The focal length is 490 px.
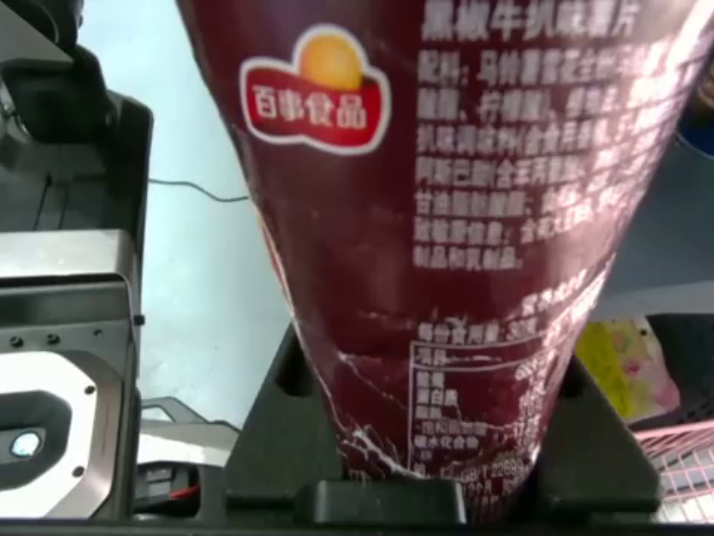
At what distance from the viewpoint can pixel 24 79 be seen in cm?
39.5

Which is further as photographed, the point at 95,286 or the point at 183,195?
the point at 183,195

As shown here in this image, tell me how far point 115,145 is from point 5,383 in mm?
227

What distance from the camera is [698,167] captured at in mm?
353

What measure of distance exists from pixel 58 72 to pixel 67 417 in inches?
10.61

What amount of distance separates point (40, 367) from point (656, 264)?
0.41m

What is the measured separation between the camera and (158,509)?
84.4cm

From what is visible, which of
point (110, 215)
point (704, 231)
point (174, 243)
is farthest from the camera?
point (174, 243)

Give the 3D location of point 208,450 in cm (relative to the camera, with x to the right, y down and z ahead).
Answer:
(-25.1, 31.0, 83.8)

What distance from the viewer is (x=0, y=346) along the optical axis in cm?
36.2

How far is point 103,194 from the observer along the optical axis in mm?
425

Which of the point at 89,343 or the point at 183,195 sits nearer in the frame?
the point at 89,343

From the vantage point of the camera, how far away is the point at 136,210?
430 millimetres

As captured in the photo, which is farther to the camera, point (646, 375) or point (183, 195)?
point (183, 195)

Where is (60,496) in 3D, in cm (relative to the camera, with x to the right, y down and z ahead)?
(-18.2, 14.0, 30.4)

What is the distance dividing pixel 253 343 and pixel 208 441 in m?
0.42

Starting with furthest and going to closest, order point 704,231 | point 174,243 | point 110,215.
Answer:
point 174,243 > point 110,215 > point 704,231

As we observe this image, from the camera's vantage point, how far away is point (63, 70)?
399mm

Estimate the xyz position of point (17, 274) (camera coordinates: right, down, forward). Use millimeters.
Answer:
(-252, 5, 368)

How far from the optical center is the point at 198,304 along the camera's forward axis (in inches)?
52.25

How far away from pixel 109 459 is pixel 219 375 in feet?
3.01

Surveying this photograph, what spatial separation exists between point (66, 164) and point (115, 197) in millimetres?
55

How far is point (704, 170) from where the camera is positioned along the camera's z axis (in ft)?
1.15
